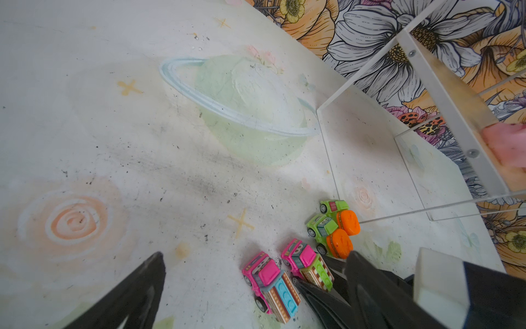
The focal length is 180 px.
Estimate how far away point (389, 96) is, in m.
0.54
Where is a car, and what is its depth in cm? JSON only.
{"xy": [278, 300], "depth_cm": 15.7}
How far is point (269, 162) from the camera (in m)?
0.26
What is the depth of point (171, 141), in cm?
20.1
